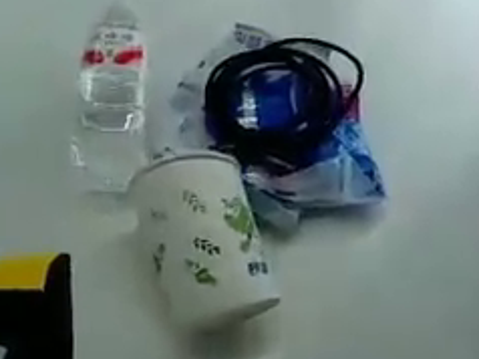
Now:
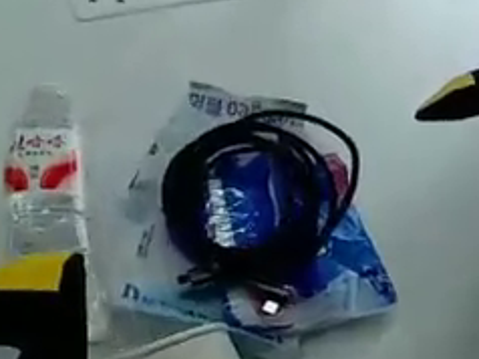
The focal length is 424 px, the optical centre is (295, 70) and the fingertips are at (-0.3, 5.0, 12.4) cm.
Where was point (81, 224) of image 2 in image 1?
[134, 113]
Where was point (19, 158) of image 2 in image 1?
[97, 45]
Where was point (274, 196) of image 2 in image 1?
[294, 100]
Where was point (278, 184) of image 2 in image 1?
[298, 93]
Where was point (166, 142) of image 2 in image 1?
[211, 59]
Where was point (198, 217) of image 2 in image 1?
[230, 109]
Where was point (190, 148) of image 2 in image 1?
[229, 61]
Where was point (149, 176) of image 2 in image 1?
[196, 81]
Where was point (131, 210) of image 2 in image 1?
[178, 102]
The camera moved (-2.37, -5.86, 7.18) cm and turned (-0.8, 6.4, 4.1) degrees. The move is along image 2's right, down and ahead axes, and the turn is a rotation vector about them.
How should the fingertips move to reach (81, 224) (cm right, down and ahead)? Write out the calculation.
In image 1: (134, 113)
Lens distortion: too large to triangulate
Depth ≈ 18.8 cm
Right of the camera ≈ -11.0 cm
Down from the camera ≈ 7.9 cm
From the fingertips = (right, down, depth) − fingertips = (-11.0, 7.9, 18.8) − (-0.3, 5.0, 12.4) = (-10.7, 2.9, 6.4) cm
Is that point where the fingertips would close? no
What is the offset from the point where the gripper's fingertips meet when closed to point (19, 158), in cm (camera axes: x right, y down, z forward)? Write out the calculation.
In image 1: (97, 45)
Lens distortion: too large to triangulate
Depth ≈ 19.2 cm
Right of the camera ≈ -15.1 cm
Down from the camera ≈ 4.8 cm
From the fingertips = (right, down, depth) − fingertips = (-15.1, 4.8, 19.2) − (-0.3, 5.0, 12.4) = (-14.8, -0.2, 6.8) cm
Is that point where the fingertips would close? no
